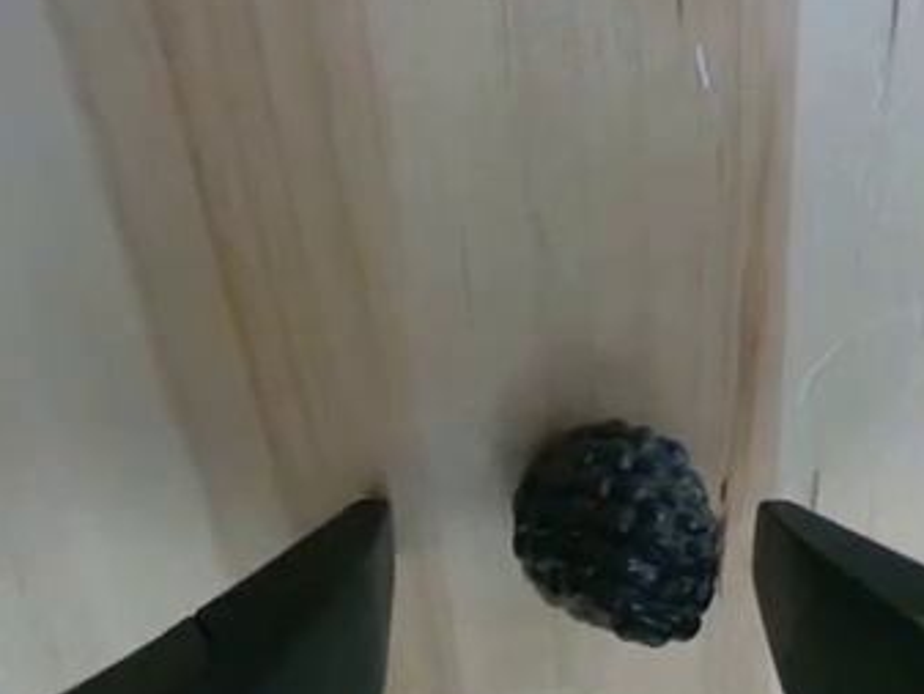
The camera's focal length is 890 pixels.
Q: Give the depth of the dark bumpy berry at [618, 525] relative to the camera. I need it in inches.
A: Around 3.7 inches
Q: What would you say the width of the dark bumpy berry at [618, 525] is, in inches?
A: Around 0.9 inches
